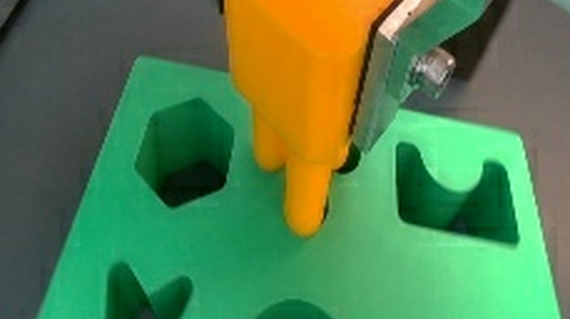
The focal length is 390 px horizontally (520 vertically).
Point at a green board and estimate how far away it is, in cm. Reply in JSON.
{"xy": [426, 285], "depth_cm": 17.8}
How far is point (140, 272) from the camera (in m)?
0.175
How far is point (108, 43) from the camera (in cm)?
30.3
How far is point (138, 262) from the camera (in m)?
0.176
